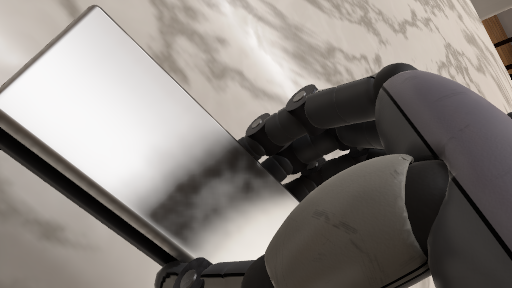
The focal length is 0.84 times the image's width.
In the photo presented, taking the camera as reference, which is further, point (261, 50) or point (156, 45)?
point (261, 50)

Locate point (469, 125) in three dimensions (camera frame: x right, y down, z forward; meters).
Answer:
(0.040, -0.003, 0.081)

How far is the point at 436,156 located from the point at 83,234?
0.165 meters

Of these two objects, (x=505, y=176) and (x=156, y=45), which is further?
(x=156, y=45)

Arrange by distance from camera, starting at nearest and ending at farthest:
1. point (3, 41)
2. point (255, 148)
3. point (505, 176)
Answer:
point (505, 176) → point (255, 148) → point (3, 41)

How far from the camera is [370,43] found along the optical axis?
1.554 feet

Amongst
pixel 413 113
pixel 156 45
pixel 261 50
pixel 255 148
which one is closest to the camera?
pixel 413 113

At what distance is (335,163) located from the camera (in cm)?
16.9

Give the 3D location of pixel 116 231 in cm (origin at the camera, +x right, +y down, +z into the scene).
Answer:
(-4.2, 2.6, 12.9)

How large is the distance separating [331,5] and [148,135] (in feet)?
1.143

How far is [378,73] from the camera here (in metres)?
0.123

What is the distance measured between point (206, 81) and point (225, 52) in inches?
1.30

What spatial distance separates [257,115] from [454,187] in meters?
0.237

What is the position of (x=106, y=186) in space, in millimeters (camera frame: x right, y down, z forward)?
(-40, 12, 117)

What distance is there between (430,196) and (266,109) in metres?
0.243

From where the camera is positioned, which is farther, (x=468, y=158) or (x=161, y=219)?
(x=161, y=219)

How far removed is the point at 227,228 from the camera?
0.142 meters

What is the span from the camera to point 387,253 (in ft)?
0.251

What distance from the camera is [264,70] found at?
0.326 meters

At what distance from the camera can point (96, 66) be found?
125 millimetres

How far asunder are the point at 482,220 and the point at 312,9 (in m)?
0.365

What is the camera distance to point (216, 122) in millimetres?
153

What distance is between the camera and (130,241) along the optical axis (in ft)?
0.430
